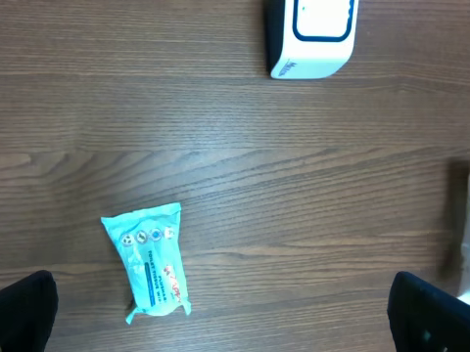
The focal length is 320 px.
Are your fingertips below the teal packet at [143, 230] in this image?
yes
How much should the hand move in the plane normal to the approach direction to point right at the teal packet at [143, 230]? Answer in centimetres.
8.3 left, 13.5 down
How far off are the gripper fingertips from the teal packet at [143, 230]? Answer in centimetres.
26.9
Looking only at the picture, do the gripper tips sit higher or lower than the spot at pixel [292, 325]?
higher
